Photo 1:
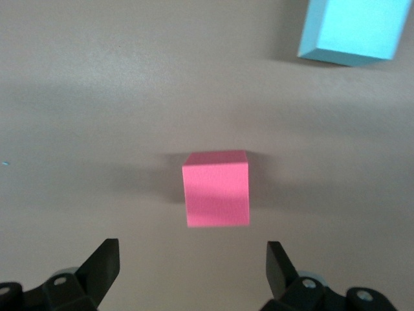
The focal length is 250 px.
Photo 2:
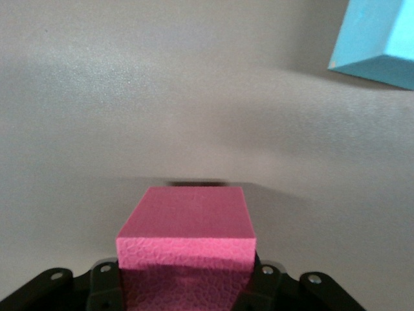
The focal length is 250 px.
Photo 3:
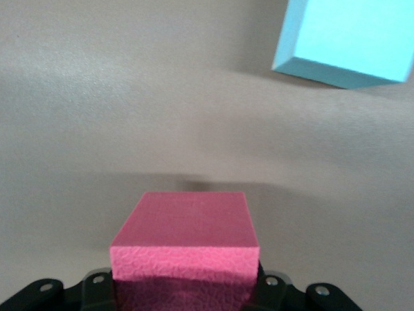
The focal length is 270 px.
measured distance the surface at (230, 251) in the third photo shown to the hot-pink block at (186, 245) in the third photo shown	1.8 cm
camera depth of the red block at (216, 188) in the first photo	22.8 cm
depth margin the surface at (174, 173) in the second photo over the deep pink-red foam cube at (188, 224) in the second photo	5.8 cm
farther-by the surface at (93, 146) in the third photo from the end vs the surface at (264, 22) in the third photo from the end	4.3 cm
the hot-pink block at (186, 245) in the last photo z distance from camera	10.8 cm
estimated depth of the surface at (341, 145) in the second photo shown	16.7 cm
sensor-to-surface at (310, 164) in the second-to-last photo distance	17.2 cm
